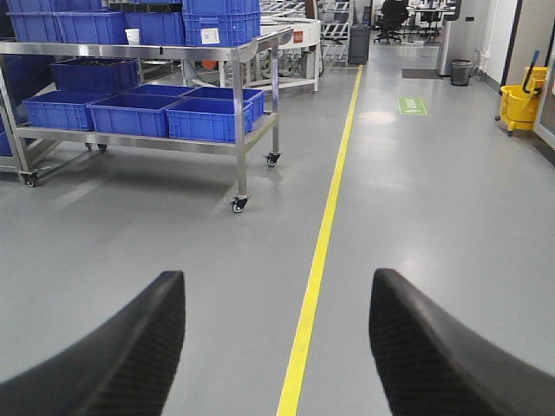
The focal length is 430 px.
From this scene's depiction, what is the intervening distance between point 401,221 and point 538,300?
74.5 cm

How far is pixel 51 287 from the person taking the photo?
1801mm

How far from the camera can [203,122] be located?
7.536ft

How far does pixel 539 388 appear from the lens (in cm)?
6.6

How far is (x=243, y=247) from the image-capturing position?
2077 mm

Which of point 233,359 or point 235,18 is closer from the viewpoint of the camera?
point 233,359

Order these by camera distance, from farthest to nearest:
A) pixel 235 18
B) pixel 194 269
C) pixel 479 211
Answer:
pixel 479 211, pixel 235 18, pixel 194 269

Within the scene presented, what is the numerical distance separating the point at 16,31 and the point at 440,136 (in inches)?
121.70

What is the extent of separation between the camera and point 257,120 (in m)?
2.664

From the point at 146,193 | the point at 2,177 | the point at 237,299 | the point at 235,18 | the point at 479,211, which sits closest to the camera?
the point at 237,299

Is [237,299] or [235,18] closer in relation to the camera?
[237,299]

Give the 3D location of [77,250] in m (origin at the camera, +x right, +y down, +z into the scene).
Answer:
(-0.953, 0.267, 2.053)

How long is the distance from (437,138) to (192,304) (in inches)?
104.56

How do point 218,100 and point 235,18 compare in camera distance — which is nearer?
point 235,18

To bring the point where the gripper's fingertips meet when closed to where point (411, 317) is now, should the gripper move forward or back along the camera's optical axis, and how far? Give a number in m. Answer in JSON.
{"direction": "back", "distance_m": 0.029}

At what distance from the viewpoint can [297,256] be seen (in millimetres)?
2000

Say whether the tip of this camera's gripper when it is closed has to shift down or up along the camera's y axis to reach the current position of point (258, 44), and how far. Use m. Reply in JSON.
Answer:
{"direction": "up", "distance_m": 0.826}

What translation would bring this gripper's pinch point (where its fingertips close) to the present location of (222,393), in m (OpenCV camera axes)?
(-0.171, 0.581, 1.208)

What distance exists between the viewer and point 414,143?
346.2 centimetres

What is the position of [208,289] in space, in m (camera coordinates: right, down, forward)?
(-0.289, 0.394, 1.790)

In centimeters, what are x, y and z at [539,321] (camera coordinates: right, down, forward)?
(97.4, 47.4, 161.1)

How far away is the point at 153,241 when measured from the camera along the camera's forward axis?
2127mm

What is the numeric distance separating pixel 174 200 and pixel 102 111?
2.085 ft

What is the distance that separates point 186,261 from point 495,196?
1849 millimetres

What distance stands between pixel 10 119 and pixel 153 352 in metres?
2.947

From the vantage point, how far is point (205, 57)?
2.122 m

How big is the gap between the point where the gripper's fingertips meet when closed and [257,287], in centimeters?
171.5
